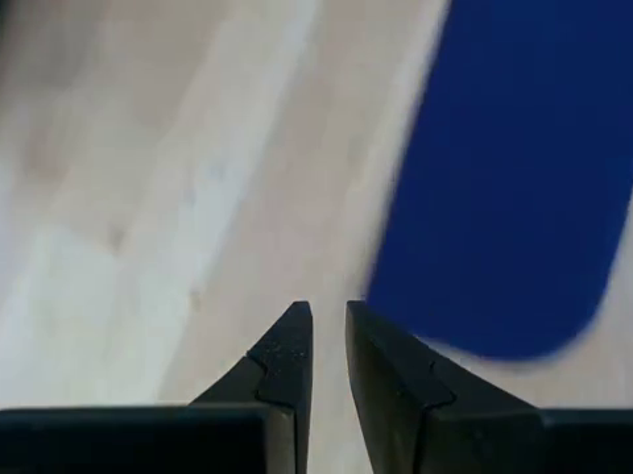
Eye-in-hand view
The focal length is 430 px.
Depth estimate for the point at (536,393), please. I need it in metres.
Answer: 0.183m.
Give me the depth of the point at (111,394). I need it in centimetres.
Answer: 19.3cm.
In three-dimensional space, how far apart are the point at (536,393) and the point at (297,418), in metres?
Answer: 0.158m.
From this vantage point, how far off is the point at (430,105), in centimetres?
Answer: 20.3cm.
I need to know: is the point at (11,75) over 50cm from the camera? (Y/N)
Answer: N.
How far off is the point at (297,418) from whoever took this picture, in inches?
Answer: 2.4in.
